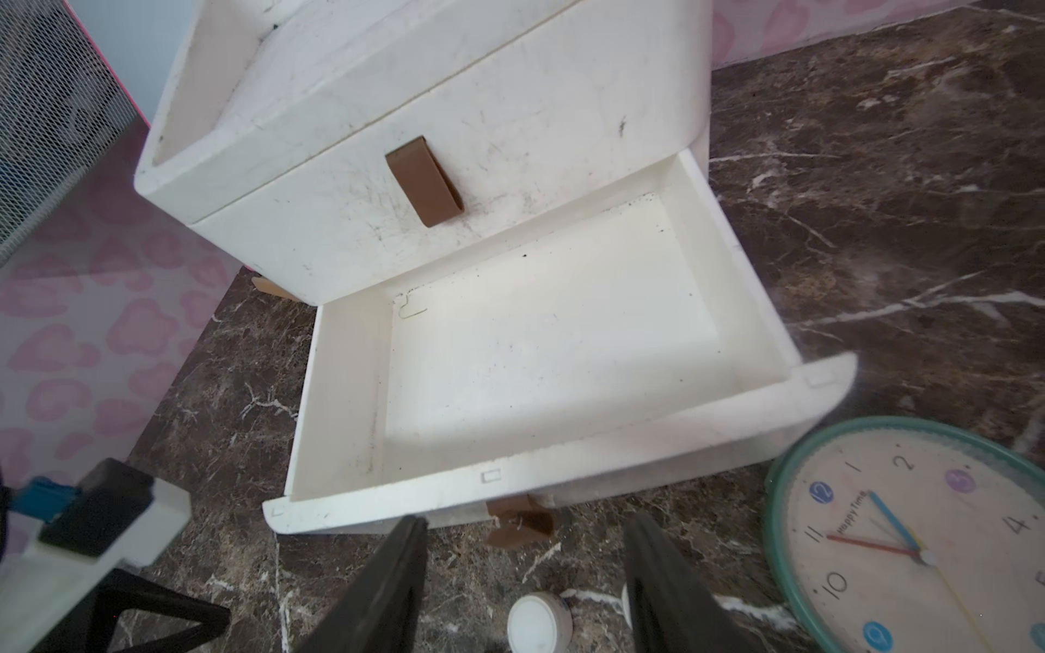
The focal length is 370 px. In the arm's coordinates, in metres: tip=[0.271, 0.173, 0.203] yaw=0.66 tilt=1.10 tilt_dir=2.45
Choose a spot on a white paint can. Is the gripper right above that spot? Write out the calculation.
White paint can: at (540, 621)
Spot straight below the gripper: (633, 569)
Offset right in the image ≈ -0.053 m
Offset up in the image ≈ -0.026 m
Image right, in the arm's axes = (cos(yaw), sin(yaw)) = (cos(0.66), sin(0.66)) = (0.790, 0.613)
Image up, in the arm's axes = (-sin(yaw), cos(yaw)) = (-0.613, 0.790)
Move = offset right × image right + offset up × image up = -0.053 × (0.790, 0.613) + (-0.026) × (-0.613, 0.790) = (-0.026, -0.053) m
Target = tip + move = (0.271, 0.173) + (-0.026, -0.053) = (0.245, 0.120) m
Distance to move = √((-0.026)² + (-0.053)²) = 0.059 m
Lined up (within 0.02 m)? 0.059 ≥ 0.02, so no
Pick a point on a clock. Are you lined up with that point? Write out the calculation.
Clock: at (904, 537)
Spot straight below the gripper: (633, 569)
Offset right in the image ≈ 0.136 m
Offset up in the image ≈ 0.010 m
Image right, in the arm's axes = (cos(yaw), sin(yaw)) = (cos(0.66), sin(0.66)) = (0.790, 0.613)
Image up, in the arm's axes = (-sin(yaw), cos(yaw)) = (-0.613, 0.790)
Move = offset right × image right + offset up × image up = 0.136 × (0.790, 0.613) + 0.010 × (-0.613, 0.790) = (0.101, 0.091) m
Target = tip + move = (0.271, 0.173) + (0.101, 0.091) = (0.372, 0.264) m
Distance to move = √(0.101² + 0.091²) = 0.136 m
Lined up (within 0.02 m)? 0.136 ≥ 0.02, so no
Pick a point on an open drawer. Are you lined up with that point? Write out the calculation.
Open drawer: at (565, 451)
Spot straight below the gripper: (633, 569)
Offset right in the image ≈ 0.001 m
Offset up in the image ≈ 0.031 m
Image right, in the arm's axes = (cos(yaw), sin(yaw)) = (cos(0.66), sin(0.66)) = (0.790, 0.613)
Image up, in the arm's axes = (-sin(yaw), cos(yaw)) = (-0.613, 0.790)
Move = offset right × image right + offset up × image up = 0.001 × (0.790, 0.613) + 0.031 × (-0.613, 0.790) = (-0.018, 0.025) m
Target = tip + move = (0.271, 0.173) + (-0.018, 0.025) = (0.253, 0.198) m
Distance to move = √((-0.018)² + 0.025²) = 0.031 m
Lined up (within 0.02 m)? 0.031 ≥ 0.02, so no
